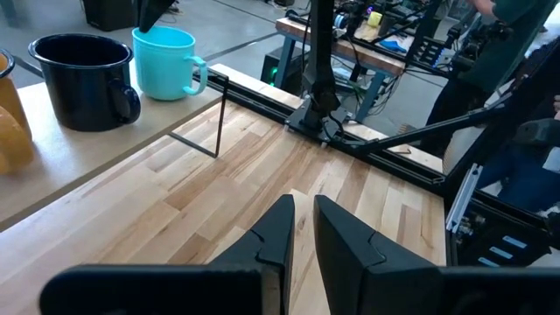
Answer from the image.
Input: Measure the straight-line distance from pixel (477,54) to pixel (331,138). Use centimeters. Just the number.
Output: 124.3
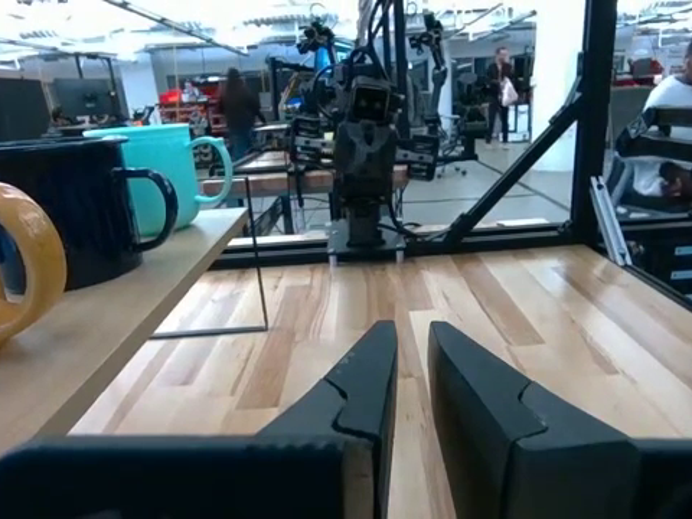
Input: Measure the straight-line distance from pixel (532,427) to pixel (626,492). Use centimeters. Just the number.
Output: 2.3
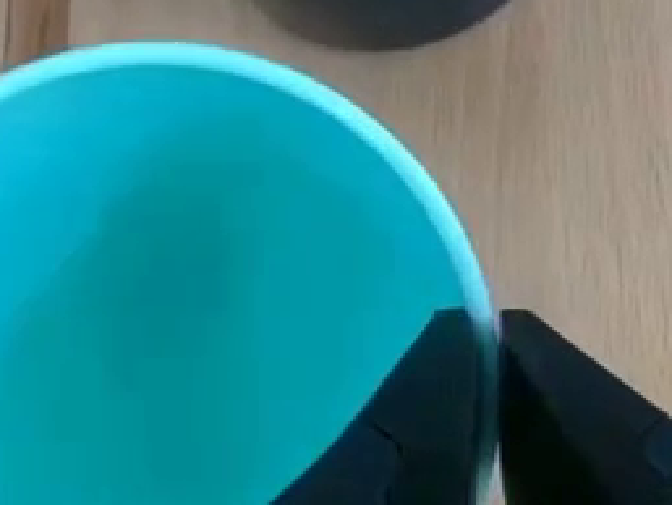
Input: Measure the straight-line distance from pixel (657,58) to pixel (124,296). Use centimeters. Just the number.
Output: 12.2
